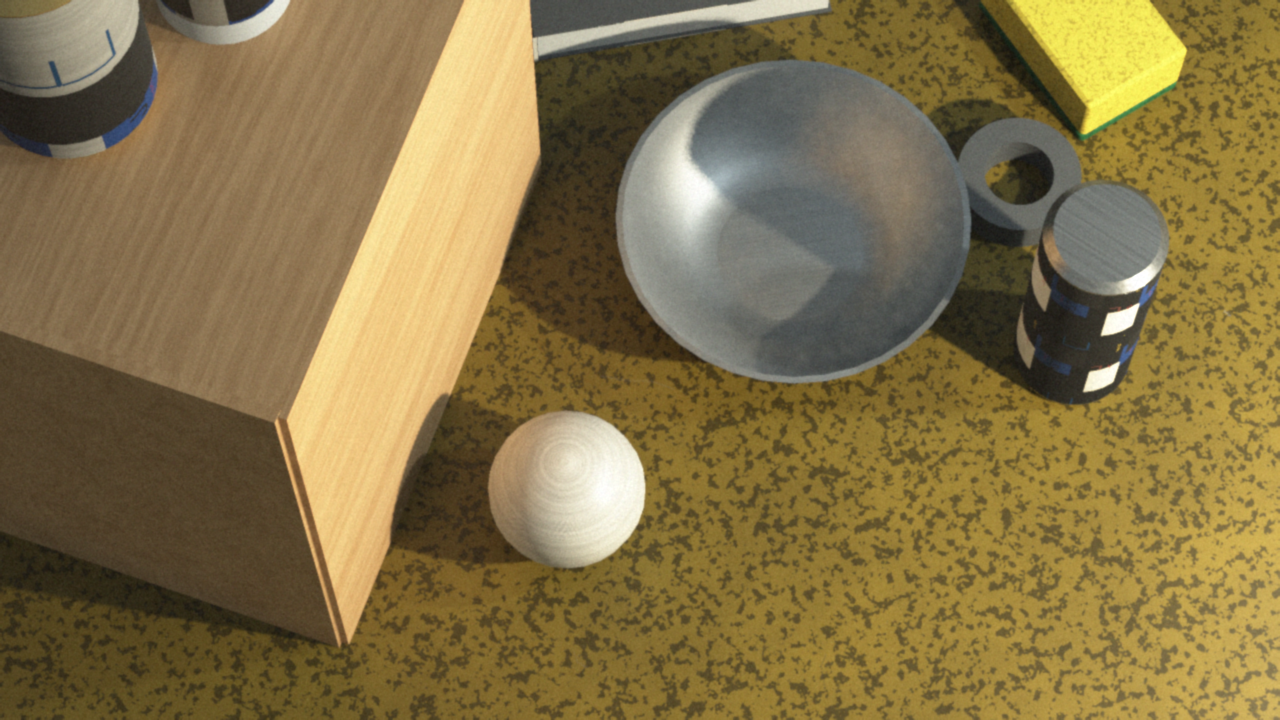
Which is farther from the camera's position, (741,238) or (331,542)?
(741,238)

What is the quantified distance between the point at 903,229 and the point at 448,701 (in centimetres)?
30.1

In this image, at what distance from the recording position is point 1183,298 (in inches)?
61.40

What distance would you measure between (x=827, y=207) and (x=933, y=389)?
100mm

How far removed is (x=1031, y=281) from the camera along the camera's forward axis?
1.472 meters

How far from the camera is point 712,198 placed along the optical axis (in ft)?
5.161

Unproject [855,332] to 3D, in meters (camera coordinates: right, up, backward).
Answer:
(0.098, 0.012, -1.543)

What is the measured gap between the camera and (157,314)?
126.2 centimetres

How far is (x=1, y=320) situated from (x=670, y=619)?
371mm

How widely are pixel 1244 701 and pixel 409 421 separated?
384 mm

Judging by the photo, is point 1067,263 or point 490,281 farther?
point 490,281

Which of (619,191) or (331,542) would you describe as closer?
(331,542)

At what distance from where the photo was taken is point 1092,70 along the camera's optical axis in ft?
5.126

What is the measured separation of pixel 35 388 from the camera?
4.292ft

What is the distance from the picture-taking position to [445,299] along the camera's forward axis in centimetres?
146.2

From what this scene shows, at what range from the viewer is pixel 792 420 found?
153.8cm

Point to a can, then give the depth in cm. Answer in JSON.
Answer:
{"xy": [1089, 291], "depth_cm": 141.9}

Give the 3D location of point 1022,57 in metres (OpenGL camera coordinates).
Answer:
(0.180, 0.142, -1.600)
